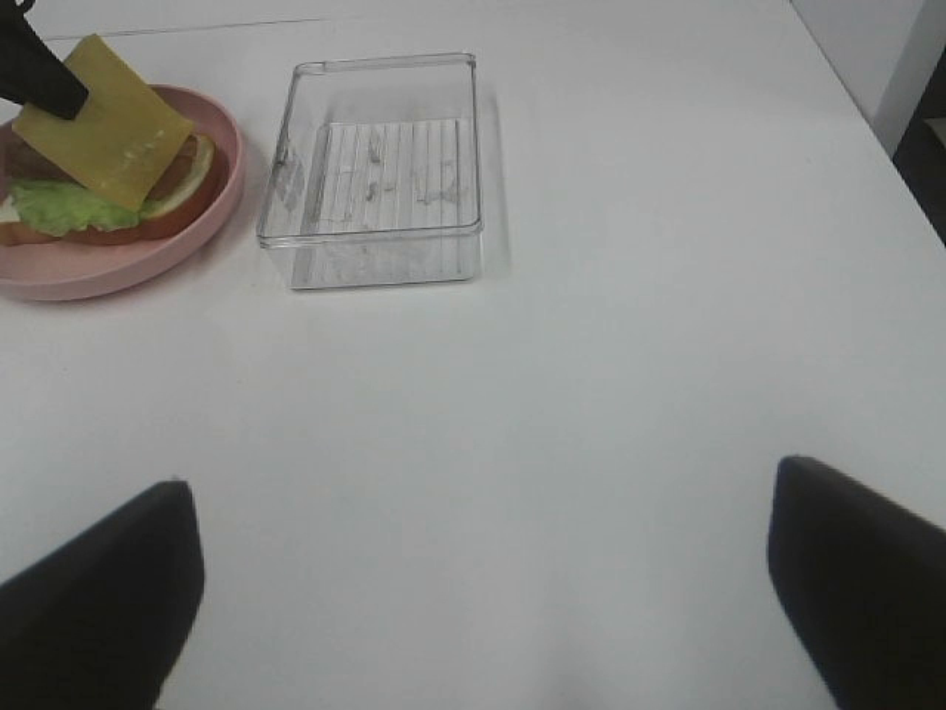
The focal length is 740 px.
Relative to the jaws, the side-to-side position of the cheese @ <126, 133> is 8.4 inches to the left.
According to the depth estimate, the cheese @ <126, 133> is 18.7 inches from the camera.
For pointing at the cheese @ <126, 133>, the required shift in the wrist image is up.
